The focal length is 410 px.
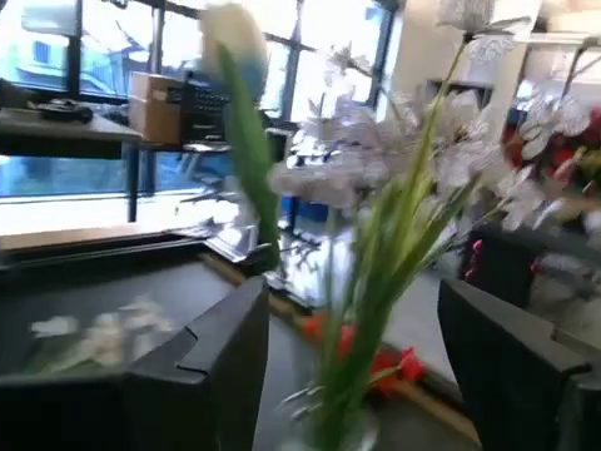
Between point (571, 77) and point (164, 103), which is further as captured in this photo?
point (571, 77)

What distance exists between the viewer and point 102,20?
3.06 meters

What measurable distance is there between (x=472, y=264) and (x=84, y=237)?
2.89 m

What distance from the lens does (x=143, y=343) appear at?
419mm

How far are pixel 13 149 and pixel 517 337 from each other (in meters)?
0.99

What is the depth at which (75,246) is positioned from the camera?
0.64 meters

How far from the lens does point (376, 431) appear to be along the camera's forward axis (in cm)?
38.0

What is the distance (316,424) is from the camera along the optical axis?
1.173ft

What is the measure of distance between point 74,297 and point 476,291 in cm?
54.9

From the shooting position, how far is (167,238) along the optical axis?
2.425 feet

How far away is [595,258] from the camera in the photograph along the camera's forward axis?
2.49m

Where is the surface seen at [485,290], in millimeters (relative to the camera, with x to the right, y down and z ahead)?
(1389, 484, 2963)

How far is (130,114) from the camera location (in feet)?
7.88

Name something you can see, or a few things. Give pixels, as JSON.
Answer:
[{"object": "pale flowers", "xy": [408, 149]}]

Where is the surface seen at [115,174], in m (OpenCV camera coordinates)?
(-1.451, -0.401, 3.320)

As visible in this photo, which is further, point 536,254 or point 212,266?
point 536,254

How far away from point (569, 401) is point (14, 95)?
1.19 meters

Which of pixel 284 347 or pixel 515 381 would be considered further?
pixel 284 347
